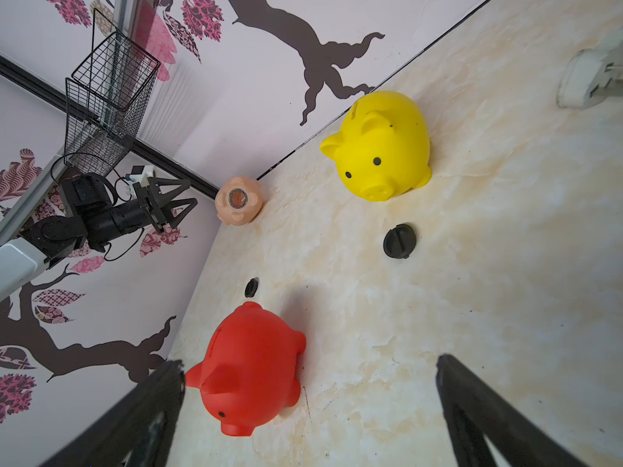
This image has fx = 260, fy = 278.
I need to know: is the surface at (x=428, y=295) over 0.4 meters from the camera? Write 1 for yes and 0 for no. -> 0
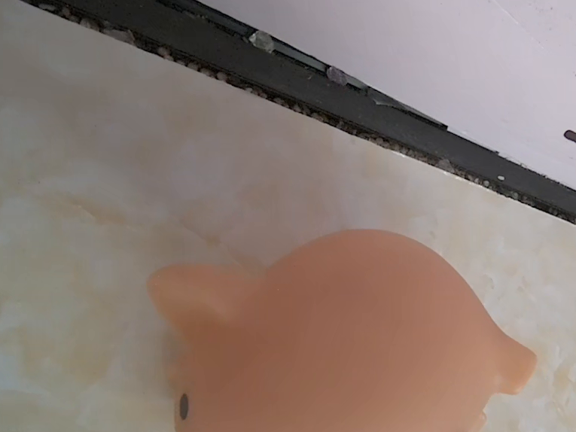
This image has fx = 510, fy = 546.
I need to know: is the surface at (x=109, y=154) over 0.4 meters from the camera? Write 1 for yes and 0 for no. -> 0
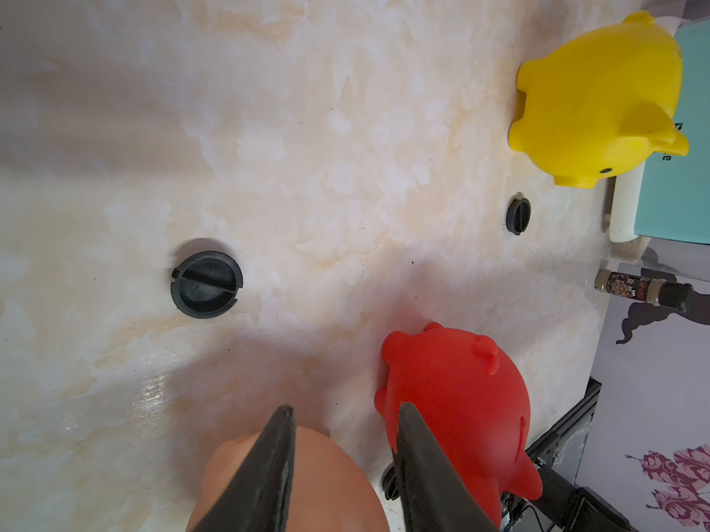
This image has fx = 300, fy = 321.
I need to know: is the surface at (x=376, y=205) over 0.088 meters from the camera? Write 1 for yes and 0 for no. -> 1
